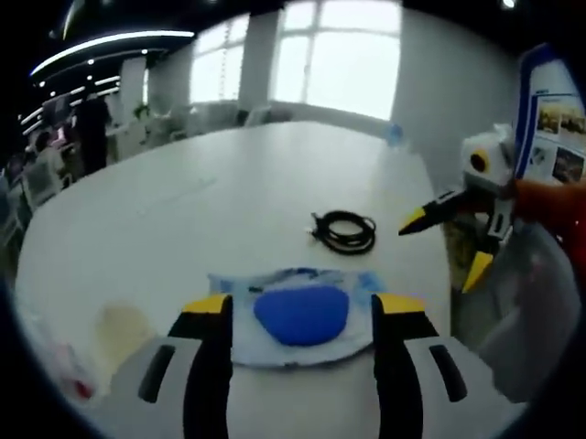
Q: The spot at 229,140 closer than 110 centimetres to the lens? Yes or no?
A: yes
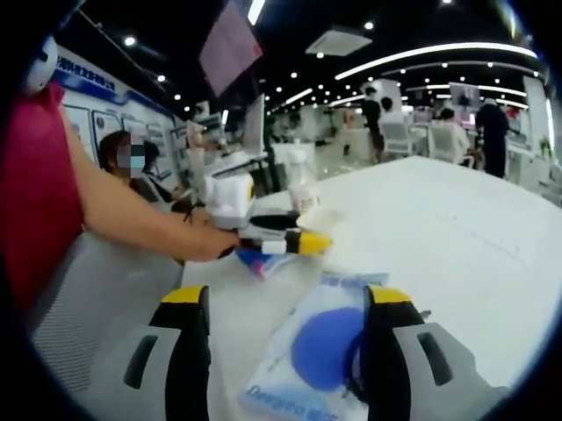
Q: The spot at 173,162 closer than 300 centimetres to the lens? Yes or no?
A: no
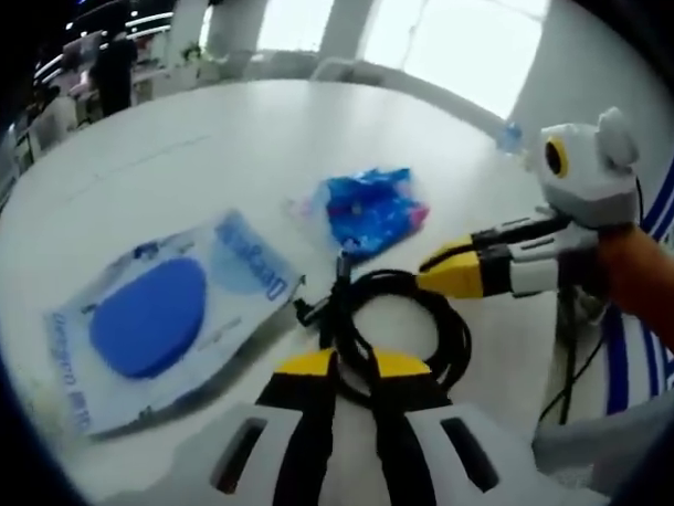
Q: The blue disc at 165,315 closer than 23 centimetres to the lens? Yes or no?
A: yes
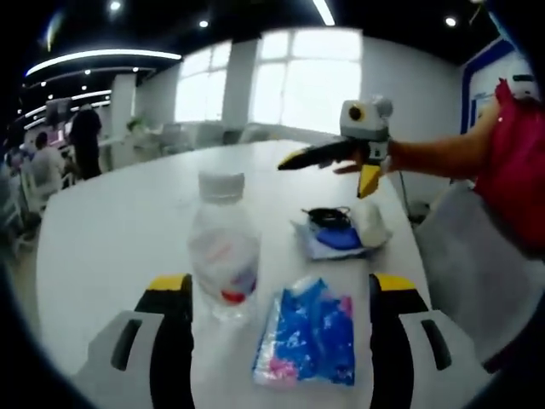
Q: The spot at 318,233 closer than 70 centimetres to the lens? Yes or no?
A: yes
